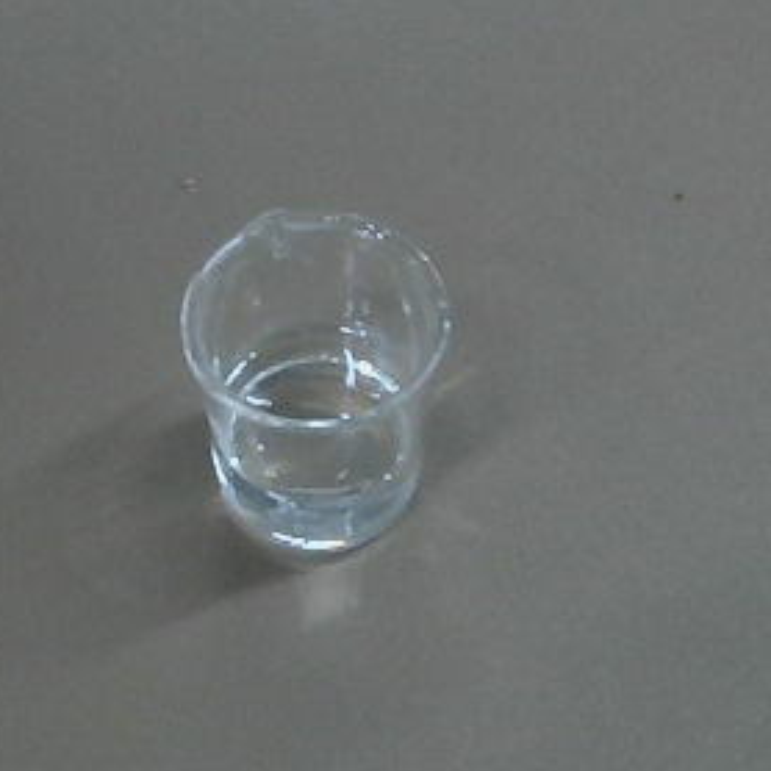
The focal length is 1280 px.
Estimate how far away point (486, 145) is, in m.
0.336
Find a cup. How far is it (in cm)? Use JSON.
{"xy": [331, 434], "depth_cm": 24.3}
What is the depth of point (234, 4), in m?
0.369
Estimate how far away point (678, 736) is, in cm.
25.3
